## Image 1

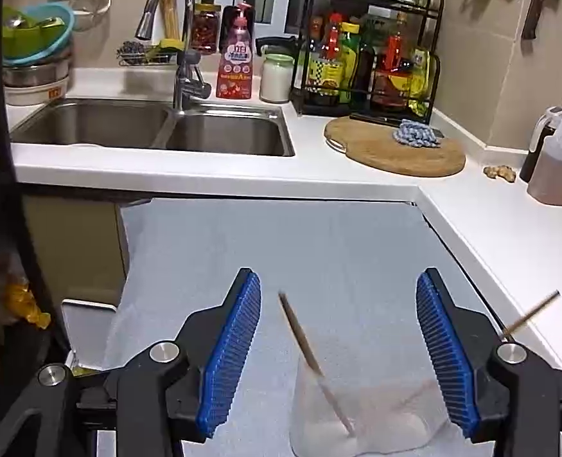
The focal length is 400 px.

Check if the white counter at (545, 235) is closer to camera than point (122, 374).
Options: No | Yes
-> No
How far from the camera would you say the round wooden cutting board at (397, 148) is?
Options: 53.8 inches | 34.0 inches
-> 34.0 inches
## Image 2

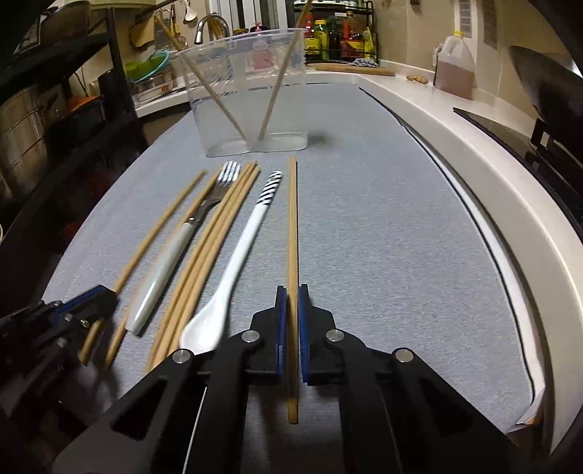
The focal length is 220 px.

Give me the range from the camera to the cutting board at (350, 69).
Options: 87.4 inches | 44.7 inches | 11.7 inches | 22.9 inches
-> 22.9 inches
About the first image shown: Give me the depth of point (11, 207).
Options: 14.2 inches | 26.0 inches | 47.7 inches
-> 26.0 inches
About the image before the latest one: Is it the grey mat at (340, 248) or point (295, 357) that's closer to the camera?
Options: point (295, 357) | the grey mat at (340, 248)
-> point (295, 357)
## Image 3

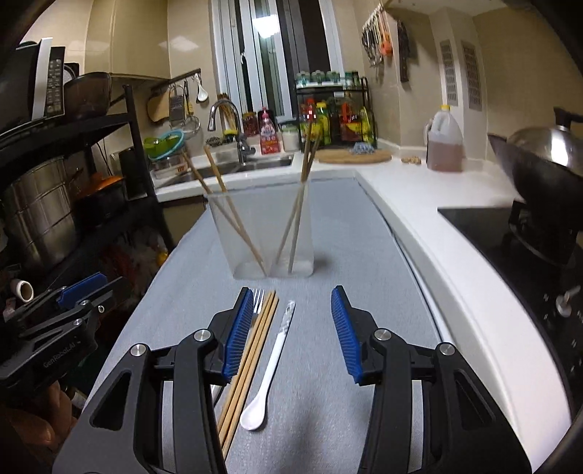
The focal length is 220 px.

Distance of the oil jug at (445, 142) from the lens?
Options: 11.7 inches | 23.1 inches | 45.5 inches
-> 23.1 inches
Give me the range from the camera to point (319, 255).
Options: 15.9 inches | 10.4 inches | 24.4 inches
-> 15.9 inches
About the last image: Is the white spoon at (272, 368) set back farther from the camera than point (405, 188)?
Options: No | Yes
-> No
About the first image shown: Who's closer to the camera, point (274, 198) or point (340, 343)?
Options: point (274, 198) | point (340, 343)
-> point (340, 343)
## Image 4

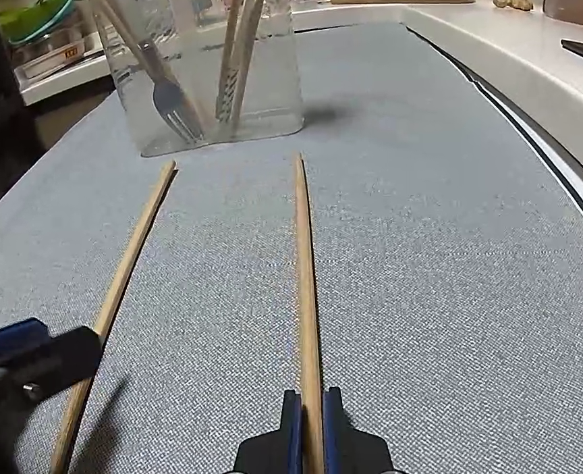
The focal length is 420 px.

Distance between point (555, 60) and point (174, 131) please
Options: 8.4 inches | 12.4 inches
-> 12.4 inches
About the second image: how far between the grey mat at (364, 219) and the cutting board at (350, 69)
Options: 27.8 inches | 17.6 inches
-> 27.8 inches
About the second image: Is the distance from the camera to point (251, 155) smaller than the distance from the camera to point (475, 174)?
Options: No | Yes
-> No
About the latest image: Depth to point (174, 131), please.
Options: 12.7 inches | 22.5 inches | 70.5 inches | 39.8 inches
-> 12.7 inches
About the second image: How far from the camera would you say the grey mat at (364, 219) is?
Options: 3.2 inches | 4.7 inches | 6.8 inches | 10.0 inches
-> 6.8 inches
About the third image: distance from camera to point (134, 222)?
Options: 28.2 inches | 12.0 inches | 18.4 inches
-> 28.2 inches
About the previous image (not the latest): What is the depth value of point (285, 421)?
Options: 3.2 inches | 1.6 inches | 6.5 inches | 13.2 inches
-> 6.5 inches
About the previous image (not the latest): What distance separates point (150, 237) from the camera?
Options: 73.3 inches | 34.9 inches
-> 34.9 inches
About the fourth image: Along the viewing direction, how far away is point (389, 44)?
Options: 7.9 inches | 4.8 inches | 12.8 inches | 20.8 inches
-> 20.8 inches
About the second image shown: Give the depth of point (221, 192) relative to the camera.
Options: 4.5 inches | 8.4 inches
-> 8.4 inches
